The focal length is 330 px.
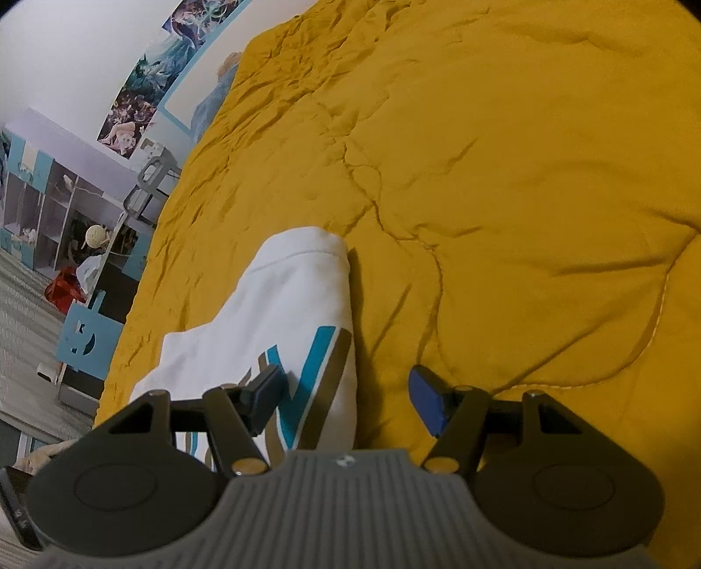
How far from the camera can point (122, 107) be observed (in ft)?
4.613

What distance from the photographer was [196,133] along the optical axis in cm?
114.8

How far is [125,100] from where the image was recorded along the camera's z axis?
1.373 metres

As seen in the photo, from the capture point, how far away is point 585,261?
0.104 metres

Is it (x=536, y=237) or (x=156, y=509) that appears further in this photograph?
(x=536, y=237)

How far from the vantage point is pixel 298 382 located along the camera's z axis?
13.7 centimetres

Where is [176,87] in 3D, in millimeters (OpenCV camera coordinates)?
(-953, -1163, 1382)

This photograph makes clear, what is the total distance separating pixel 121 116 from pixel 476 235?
7.329 ft

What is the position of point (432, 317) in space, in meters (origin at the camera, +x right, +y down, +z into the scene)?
(0.040, 0.010, 0.150)

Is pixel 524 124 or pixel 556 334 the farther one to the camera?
pixel 524 124

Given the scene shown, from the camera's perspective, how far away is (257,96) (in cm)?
95.5

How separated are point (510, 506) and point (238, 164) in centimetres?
83.1

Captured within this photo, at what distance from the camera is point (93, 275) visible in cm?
180.7

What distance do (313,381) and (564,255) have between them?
0.385 ft

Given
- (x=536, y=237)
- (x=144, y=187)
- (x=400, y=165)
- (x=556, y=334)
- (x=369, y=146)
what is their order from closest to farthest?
(x=556, y=334), (x=536, y=237), (x=400, y=165), (x=369, y=146), (x=144, y=187)

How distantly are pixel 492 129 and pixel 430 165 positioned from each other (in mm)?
49

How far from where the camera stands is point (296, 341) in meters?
0.152

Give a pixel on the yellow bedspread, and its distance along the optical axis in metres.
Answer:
(526, 175), 0.142 metres

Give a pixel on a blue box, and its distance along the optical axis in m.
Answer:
(88, 342), 1.486 m
